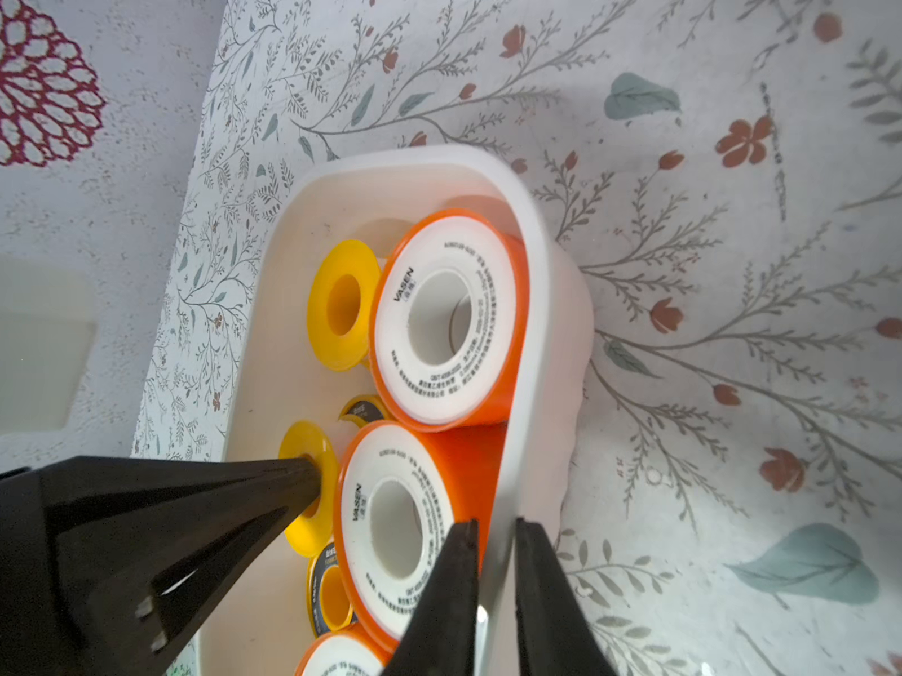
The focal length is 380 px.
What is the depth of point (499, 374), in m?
0.115
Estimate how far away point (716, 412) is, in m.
0.126
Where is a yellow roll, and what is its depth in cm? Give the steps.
Location: (348, 278)
Edges: (331, 367), (352, 240)
Span in pixels = √((352 - 331)² + (367 - 240)²) = 129 px
True span ≈ 5.7 cm
Depth = focal length · true span / span in pixels = 380 · 5.7 / 129 = 16.8 cm
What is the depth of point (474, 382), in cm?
12.0
